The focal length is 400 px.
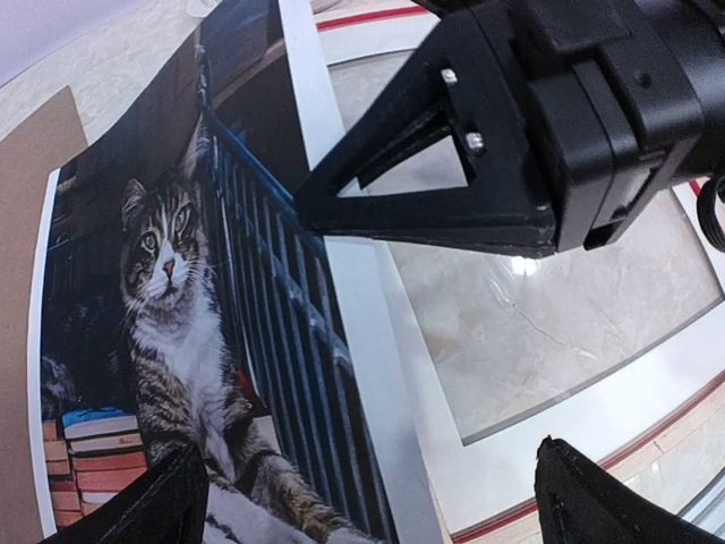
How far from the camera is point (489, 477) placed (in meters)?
0.206

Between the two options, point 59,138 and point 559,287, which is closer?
point 559,287

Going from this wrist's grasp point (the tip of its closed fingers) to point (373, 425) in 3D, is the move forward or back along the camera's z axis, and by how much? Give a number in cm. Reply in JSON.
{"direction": "forward", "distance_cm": 2.5}

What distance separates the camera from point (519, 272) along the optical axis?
0.250 metres

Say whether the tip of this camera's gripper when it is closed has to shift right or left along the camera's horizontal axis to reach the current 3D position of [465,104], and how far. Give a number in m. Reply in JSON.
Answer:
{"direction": "right", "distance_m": 0.023}

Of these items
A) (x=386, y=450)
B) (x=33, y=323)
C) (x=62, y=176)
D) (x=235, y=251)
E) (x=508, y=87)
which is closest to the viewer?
(x=508, y=87)

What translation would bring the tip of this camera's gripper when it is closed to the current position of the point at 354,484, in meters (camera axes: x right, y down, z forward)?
(-0.004, 0.020, 0.027)

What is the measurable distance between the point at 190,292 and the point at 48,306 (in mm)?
167

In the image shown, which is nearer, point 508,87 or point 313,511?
point 508,87

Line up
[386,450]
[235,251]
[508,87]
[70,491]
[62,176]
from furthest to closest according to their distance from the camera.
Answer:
[62,176], [70,491], [235,251], [386,450], [508,87]

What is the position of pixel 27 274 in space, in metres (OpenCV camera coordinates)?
(-0.280, 0.002, 0.252)

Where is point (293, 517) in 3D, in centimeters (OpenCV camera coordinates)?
(-2.7, 9.5, 13.4)

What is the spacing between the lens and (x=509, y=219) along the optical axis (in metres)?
0.082

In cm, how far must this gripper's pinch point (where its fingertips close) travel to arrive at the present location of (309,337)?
5.2

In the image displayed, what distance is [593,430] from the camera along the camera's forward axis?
0.213 metres

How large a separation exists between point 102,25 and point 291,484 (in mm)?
563

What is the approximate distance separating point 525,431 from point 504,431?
0.013 metres

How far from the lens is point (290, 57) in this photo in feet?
0.479

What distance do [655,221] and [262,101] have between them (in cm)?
30.1

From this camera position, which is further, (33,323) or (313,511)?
(33,323)

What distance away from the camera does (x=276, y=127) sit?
0.146 meters

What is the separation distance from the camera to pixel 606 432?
0.212 m

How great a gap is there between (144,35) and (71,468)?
17.10 inches

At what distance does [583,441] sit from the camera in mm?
211

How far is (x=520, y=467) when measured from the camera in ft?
0.681

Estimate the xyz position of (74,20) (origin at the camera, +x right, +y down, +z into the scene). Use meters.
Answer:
(-0.394, -0.342, 0.367)

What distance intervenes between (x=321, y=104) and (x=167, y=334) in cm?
13.1
